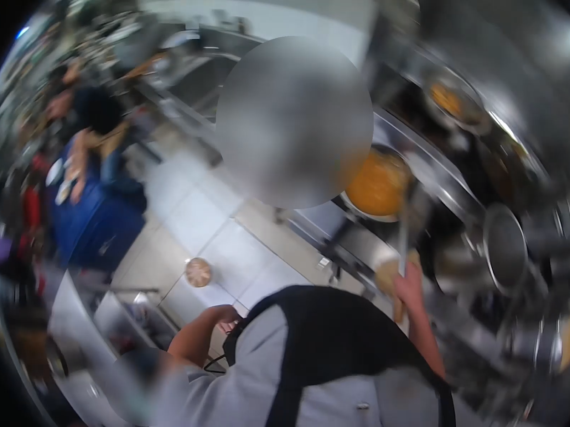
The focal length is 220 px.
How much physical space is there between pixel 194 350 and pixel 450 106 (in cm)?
112.3

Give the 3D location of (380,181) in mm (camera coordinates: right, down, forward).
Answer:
(327, -111, 702)

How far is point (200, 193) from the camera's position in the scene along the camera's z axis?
1.602 metres

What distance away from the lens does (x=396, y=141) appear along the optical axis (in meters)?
0.798

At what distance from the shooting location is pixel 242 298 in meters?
1.304

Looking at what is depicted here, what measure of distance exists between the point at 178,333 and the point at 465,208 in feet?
3.425

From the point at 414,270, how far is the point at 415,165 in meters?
0.502

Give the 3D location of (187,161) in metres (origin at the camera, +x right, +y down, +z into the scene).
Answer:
(-0.789, -0.412, 1.604)

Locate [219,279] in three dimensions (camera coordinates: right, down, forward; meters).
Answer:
(-0.434, 0.430, 1.341)

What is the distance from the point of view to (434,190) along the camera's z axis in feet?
2.423

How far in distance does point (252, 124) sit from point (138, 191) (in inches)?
47.73

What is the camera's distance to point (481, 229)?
1.430 ft

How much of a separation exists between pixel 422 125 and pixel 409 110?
92 mm

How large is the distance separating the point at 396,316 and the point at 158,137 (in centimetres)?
200.0

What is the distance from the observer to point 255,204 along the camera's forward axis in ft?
4.915

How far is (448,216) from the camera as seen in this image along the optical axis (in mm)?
694

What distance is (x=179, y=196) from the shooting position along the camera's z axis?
1.590m

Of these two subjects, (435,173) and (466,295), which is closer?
(466,295)

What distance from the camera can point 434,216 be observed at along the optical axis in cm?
71.8
